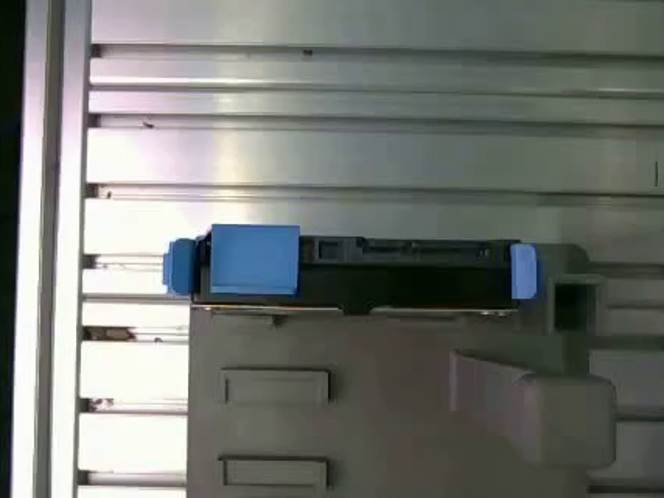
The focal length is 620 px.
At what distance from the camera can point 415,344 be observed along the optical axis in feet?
1.08

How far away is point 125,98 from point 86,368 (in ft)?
0.50

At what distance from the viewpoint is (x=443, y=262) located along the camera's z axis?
190 millimetres

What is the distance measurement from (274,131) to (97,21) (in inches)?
4.69

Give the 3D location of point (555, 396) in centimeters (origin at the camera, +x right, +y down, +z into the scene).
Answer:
(7.1, 4.7, 19.5)

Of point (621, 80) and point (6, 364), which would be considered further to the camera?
point (6, 364)

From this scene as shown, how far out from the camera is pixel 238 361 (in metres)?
0.33

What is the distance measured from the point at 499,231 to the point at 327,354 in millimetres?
118

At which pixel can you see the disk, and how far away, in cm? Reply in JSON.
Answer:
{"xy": [352, 260], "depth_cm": 18.8}

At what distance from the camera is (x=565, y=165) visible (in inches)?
13.93

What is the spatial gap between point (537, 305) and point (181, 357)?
0.622 ft

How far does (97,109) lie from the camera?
34.8 cm

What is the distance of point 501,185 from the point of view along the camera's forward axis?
351 millimetres

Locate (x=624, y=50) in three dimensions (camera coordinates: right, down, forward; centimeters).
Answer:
(16.5, -11.2, 36.2)

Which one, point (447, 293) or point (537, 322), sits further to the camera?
point (537, 322)

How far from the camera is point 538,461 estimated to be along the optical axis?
0.20 m

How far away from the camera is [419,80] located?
35.7cm

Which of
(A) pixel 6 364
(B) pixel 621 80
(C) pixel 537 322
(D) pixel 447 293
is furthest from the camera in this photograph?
(A) pixel 6 364
